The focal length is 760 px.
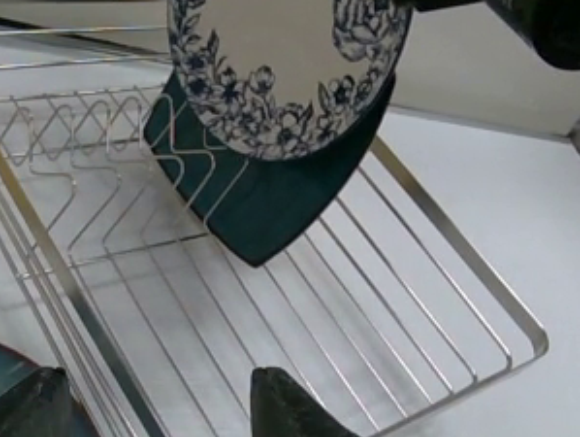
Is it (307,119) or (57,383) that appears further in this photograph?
(307,119)

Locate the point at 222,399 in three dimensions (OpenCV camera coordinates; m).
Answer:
(-0.047, 0.125, 0.515)

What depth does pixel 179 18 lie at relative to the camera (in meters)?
0.57

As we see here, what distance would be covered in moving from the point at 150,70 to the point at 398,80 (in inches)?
12.53

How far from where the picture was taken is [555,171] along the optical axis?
3.200ft

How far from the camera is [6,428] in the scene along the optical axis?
10.0 centimetres

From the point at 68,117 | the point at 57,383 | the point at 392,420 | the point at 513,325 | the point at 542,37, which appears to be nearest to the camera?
the point at 57,383

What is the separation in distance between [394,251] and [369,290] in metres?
0.07

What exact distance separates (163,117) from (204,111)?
5.9cm

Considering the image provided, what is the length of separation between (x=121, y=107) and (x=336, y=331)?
10.65 inches

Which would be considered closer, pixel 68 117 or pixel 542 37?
pixel 542 37

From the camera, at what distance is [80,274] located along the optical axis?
0.53 metres

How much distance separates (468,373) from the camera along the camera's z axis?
0.65 m

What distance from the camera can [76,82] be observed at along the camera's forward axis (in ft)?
2.24

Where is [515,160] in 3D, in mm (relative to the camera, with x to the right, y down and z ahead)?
(262, -66, 949)

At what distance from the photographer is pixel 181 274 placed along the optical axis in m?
0.58

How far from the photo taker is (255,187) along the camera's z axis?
0.56m

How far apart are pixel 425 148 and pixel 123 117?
1.166ft

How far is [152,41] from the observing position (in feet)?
2.52

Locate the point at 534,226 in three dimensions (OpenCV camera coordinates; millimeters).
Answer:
(261, 11, 866)

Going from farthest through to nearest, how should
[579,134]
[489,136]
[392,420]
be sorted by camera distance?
[579,134], [489,136], [392,420]

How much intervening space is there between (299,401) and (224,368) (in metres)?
0.43

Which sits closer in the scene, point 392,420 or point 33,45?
point 392,420
